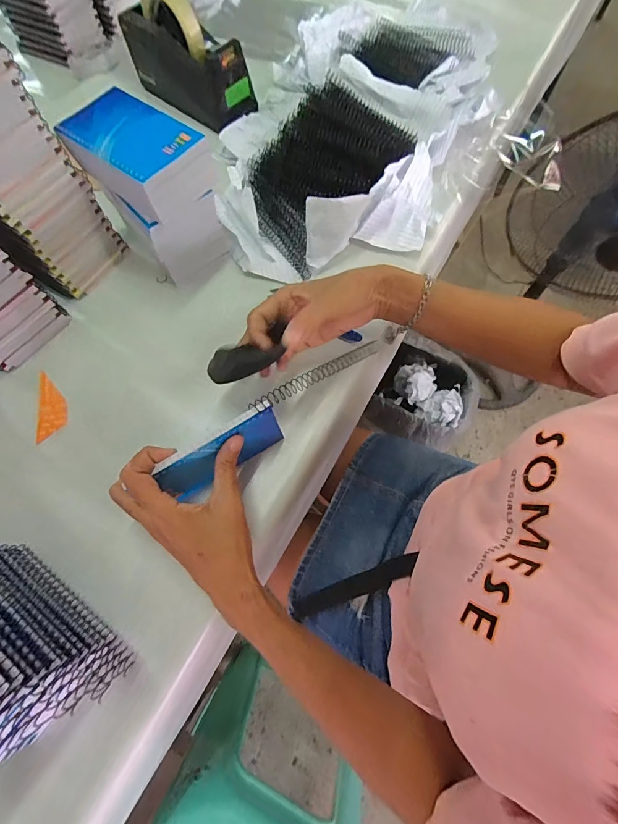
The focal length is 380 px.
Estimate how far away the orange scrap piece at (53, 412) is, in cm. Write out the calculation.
Edges: (44, 372), (40, 443)
True size ≈ 7.8 cm
Size in pixels = √((44 − 40)² + (443 − 372)²) = 71 px
Depth = focal length × true size / size in pixels = 380 × 7.8 / 71 = 41.7 cm
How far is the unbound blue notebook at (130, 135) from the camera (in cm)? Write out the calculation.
Edges: (55, 126), (204, 137)
True size ≈ 14.1 cm
Size in pixels = √((204 − 55)² + (137 − 126)²) = 149 px
Depth = focal length × true size / size in pixels = 380 × 14.1 / 149 = 36.0 cm
